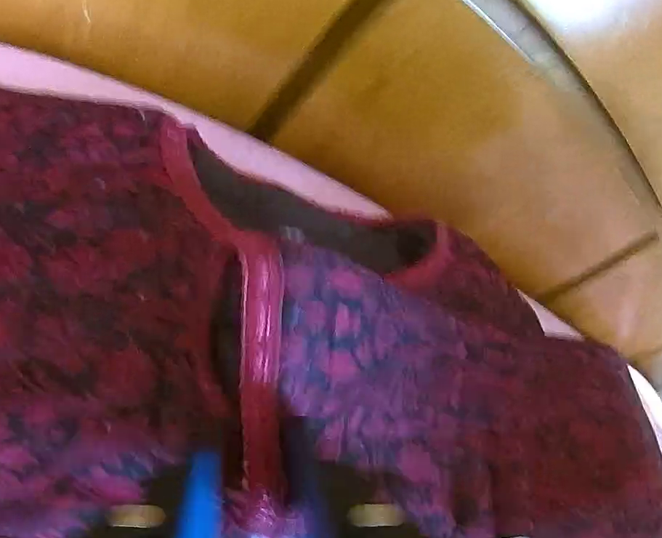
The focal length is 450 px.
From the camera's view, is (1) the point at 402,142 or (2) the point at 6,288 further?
(1) the point at 402,142

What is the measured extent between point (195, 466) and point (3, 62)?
208mm

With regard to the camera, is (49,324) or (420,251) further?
(420,251)

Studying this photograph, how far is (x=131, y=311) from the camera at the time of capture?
0.12 meters

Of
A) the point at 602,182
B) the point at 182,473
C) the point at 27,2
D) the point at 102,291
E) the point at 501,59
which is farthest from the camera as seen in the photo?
the point at 602,182

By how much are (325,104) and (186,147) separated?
0.386 ft

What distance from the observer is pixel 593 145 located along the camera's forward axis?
290 mm

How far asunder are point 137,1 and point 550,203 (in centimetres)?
32.8

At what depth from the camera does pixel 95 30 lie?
198 millimetres

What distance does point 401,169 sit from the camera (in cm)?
30.9

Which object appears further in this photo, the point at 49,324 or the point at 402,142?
the point at 402,142

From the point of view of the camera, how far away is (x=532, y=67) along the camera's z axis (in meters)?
0.24

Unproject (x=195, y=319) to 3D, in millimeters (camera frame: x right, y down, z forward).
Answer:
(-41, 15, 132)

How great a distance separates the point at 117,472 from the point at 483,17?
268 mm

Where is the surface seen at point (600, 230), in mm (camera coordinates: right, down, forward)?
(260, -43, 373)

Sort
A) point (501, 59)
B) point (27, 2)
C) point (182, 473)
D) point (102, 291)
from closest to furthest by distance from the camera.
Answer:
point (182, 473)
point (102, 291)
point (27, 2)
point (501, 59)

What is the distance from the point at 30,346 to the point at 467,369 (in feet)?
0.57

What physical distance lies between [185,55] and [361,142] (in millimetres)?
124

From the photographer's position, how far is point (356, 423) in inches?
5.75

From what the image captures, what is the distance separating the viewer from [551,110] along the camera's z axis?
267 millimetres

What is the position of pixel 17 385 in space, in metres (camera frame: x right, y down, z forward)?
(-0.075, 0.027, 0.086)

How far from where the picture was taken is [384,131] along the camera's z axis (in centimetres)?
28.1

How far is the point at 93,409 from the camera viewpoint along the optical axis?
0.317ft
